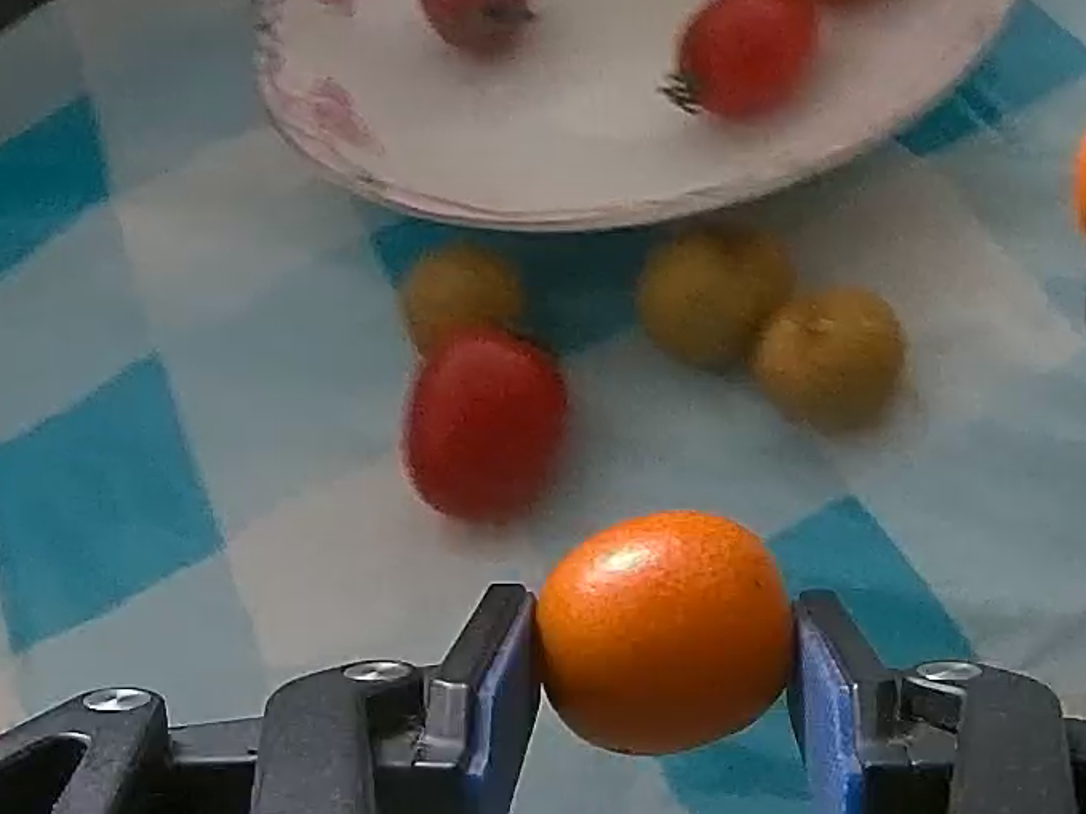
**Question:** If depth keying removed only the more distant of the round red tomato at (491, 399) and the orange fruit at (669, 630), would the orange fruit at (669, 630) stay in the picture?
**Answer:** yes

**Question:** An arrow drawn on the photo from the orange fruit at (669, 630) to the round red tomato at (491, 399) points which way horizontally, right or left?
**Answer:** left

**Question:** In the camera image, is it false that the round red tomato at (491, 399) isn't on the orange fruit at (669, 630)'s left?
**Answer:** yes

